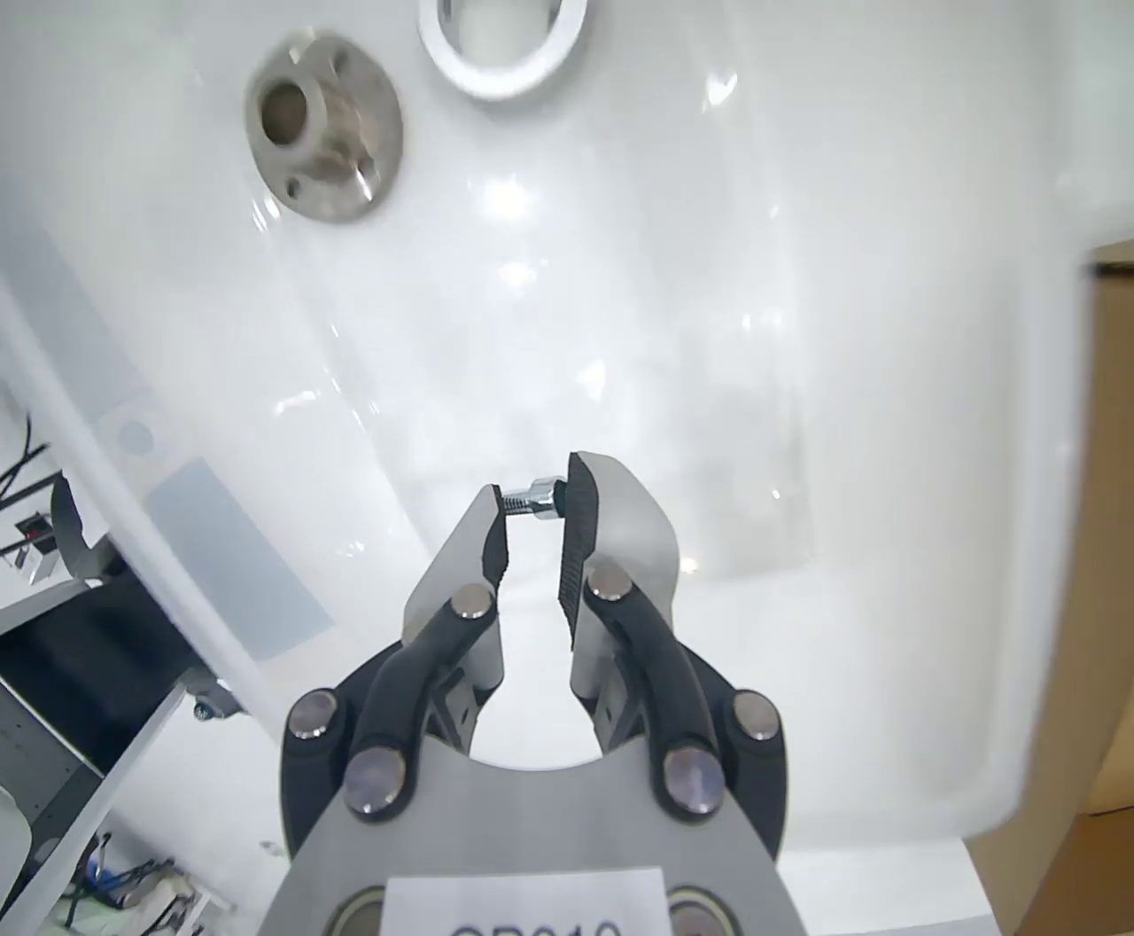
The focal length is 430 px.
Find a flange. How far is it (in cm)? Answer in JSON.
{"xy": [322, 139], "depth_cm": 14.0}
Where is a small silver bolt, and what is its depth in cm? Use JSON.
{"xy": [536, 504], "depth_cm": 11.5}
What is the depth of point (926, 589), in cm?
17.8
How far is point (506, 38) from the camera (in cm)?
12.7
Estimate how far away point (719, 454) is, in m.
0.175
